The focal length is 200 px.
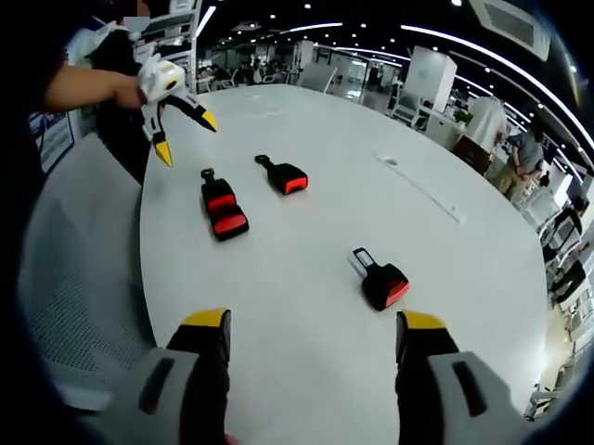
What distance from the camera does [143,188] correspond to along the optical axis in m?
0.325

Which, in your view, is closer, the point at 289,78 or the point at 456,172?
the point at 456,172

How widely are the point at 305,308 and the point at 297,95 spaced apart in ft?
4.112

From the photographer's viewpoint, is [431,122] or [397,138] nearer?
[397,138]

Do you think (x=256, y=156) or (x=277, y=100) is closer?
(x=256, y=156)

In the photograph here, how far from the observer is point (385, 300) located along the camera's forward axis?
203mm

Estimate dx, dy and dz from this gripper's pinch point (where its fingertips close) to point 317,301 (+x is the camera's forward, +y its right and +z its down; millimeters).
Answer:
(93, 12, 25)

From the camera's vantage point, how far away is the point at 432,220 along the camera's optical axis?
0.345m

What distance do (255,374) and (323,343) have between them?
80mm

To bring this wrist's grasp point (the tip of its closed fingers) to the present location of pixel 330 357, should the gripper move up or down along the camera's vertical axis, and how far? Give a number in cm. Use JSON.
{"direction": "down", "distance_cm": 7.6}

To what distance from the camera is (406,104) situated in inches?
92.17

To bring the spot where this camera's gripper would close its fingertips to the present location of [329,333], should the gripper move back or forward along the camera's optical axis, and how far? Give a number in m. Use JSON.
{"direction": "forward", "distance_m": 0.068}

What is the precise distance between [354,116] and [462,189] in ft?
1.950

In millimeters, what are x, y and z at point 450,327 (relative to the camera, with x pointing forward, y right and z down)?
(194, 209, 143)

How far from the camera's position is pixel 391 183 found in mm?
416

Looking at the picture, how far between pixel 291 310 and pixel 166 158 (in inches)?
12.29

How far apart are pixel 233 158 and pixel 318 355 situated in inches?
16.80

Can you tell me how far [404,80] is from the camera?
11.308ft

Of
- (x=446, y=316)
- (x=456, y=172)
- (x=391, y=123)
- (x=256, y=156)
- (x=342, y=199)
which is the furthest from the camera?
(x=391, y=123)

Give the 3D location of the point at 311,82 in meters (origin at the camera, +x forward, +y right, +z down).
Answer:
(1.404, 0.068, -1.288)

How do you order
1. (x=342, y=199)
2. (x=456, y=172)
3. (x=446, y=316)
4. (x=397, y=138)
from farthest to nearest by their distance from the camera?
1. (x=397, y=138)
2. (x=456, y=172)
3. (x=342, y=199)
4. (x=446, y=316)

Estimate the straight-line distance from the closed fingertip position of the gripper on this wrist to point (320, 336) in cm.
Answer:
8.7

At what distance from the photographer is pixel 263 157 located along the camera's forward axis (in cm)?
42.0

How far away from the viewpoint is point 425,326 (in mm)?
76

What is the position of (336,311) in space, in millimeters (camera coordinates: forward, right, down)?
(211, 38, 98)

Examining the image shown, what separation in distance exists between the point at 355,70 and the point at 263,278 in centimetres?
621.5

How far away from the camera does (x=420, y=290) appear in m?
0.236
